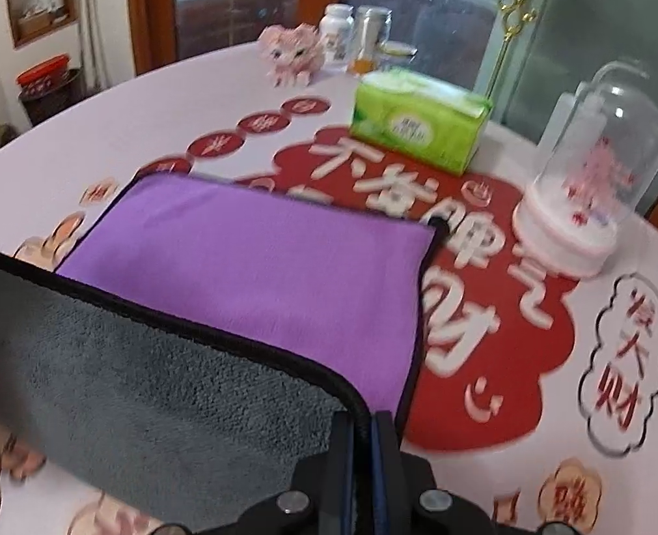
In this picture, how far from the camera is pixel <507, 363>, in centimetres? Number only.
25.3
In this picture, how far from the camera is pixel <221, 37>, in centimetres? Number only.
121.4
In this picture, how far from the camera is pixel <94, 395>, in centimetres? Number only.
15.4
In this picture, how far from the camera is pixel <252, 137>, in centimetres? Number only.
41.8
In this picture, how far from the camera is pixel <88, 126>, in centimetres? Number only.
44.1
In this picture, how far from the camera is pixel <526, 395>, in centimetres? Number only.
23.6
